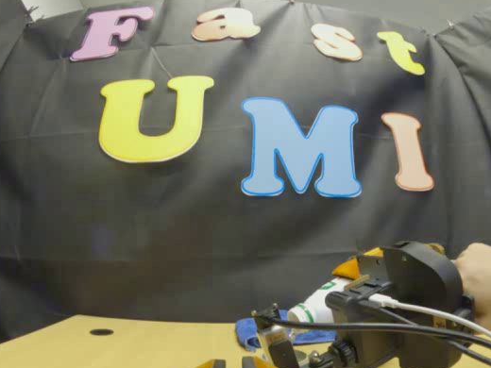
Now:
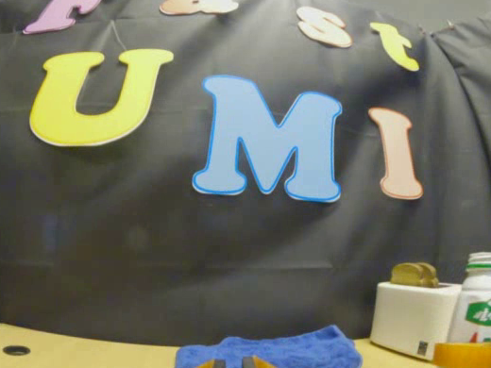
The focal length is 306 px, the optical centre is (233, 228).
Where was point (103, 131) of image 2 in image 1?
[166, 149]
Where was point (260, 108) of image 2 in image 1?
[290, 122]
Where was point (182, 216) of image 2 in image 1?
[234, 215]
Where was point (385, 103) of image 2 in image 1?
[396, 107]
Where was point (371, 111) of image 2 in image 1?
[383, 117]
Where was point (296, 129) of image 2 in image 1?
[320, 138]
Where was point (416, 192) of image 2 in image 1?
[428, 184]
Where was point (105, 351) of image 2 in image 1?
[175, 327]
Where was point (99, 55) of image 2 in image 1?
[150, 82]
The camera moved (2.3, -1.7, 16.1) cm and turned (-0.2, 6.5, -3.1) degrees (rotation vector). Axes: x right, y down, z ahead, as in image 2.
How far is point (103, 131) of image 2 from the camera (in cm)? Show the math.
Same point in image 1: (166, 149)
Lens distortion: too large to triangulate
Depth by eye ≈ 59.2 cm
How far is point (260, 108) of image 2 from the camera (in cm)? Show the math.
Same point in image 1: (290, 122)
Lens distortion: too large to triangulate
Depth by eye ≈ 67.5 cm
